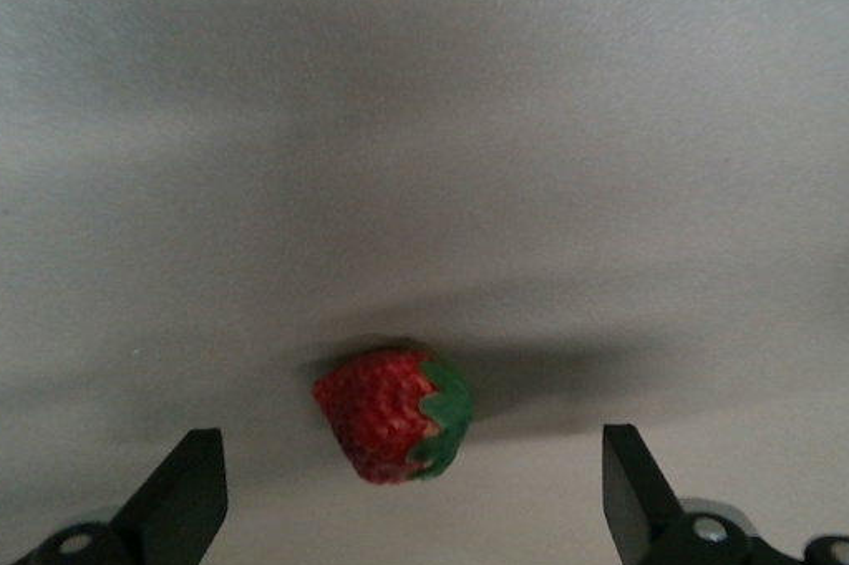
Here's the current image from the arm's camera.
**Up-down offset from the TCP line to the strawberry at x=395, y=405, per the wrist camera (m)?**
Up 0.013 m.

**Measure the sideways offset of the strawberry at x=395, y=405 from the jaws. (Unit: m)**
Left 0.004 m.

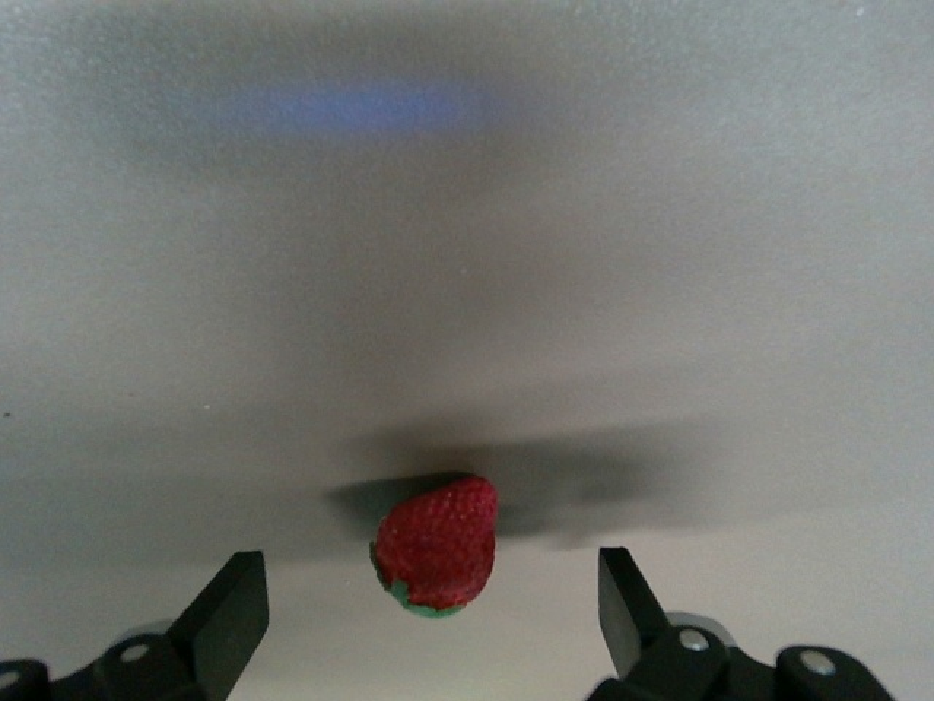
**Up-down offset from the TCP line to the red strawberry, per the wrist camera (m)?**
Up 0.012 m.

